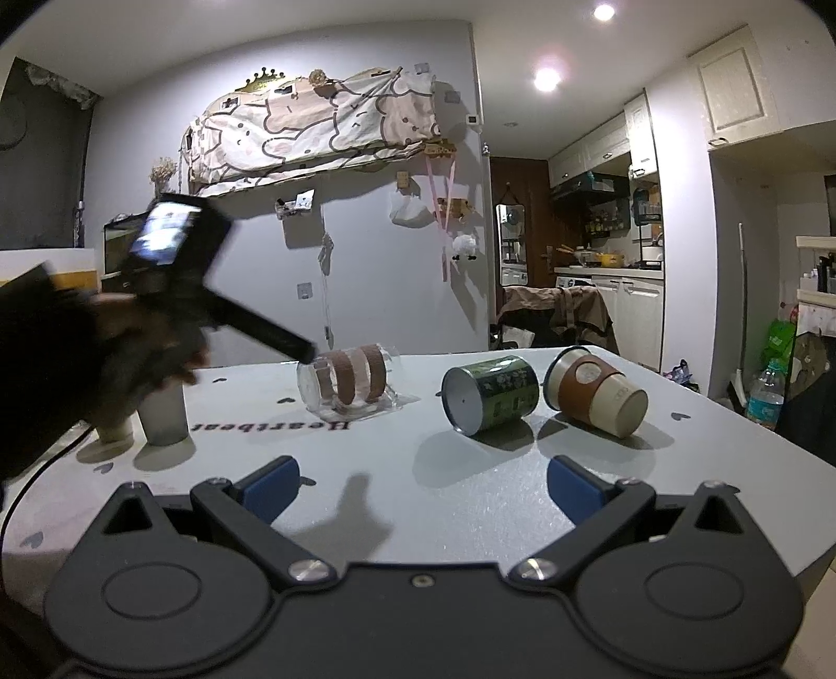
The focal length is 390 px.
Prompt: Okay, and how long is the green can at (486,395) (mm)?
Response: 107

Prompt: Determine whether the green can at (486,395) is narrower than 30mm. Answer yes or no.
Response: No

